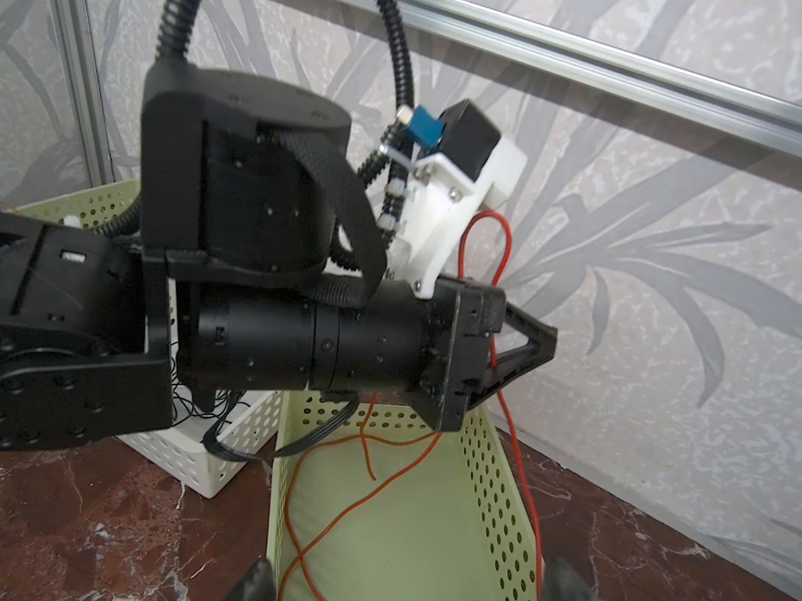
Operator: Moving sideways at a steady speed, the white basket @ <176, 450> would exit the picture slowest by heading which way, left or right?
Robot: Right
Operator: Is the horizontal gap from the white basket @ <176, 450> to the left edge bigger than half the image width?
Robot: No
